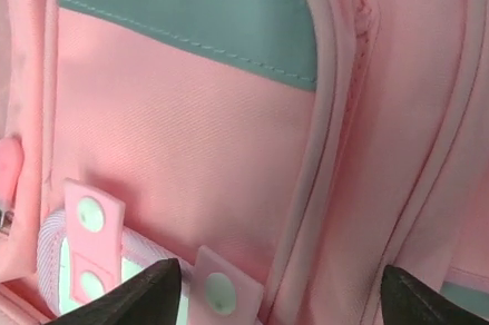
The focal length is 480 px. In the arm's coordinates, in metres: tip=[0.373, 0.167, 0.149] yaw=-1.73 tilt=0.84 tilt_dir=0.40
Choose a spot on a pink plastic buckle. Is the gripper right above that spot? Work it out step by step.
Pink plastic buckle: pixel (226, 295)
Where the gripper would land: (276, 274)
Error right in the image: about -0.008 m
Error up in the image: about -0.003 m
Image right, in the arm's axes = (cos(yaw), sin(yaw)) = (cos(-1.73), sin(-1.73)) = (-0.159, -0.987)
Image up, in the arm's axes = (-sin(yaw), cos(yaw)) = (0.987, -0.159)
Move = error right * image right + error up * image up = -0.008 * (-0.159, -0.987) + (-0.003) * (0.987, -0.159) = (-0.002, 0.008) m
Goal = tip + move = (0.373, 0.167) + (-0.002, 0.008) = (0.371, 0.175) m
Length of the move = sqrt((-0.002)^2 + 0.008^2) = 0.008 m
Lined up (within 0.02 m)? 0.008 < 0.02, so yes
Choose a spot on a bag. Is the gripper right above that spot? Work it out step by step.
Bag: pixel (295, 118)
Where the gripper would land: (276, 274)
Error right in the image: about 0.012 m
Error up in the image: about 0.047 m
Image right, in the arm's axes = (cos(yaw), sin(yaw)) = (cos(-1.73), sin(-1.73)) = (-0.159, -0.987)
Image up, in the arm's axes = (-sin(yaw), cos(yaw)) = (0.987, -0.159)
Move = error right * image right + error up * image up = 0.012 * (-0.159, -0.987) + 0.047 * (0.987, -0.159) = (0.044, -0.019) m
Goal = tip + move = (0.373, 0.167) + (0.044, -0.019) = (0.417, 0.148) m
Length of the move = sqrt(0.044^2 + (-0.019)^2) = 0.048 m
Lined up (within 0.02 m)? 0.048 >= 0.02, so no
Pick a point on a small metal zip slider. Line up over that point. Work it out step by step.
Small metal zip slider: pixel (10, 156)
Where the gripper would land: (276, 274)
Error right in the image: about -0.120 m
Error up in the image: about 0.032 m
Image right, in the arm's axes = (cos(yaw), sin(yaw)) = (cos(-1.73), sin(-1.73)) = (-0.159, -0.987)
Image up, in the arm's axes = (-sin(yaw), cos(yaw)) = (0.987, -0.159)
Move = error right * image right + error up * image up = -0.120 * (-0.159, -0.987) + 0.032 * (0.987, -0.159) = (0.051, 0.113) m
Goal = tip + move = (0.373, 0.167) + (0.051, 0.113) = (0.424, 0.280) m
Length of the move = sqrt(0.051^2 + 0.113^2) = 0.124 m
Lined up already (within 0.02 m)? 0.124 >= 0.02, so no
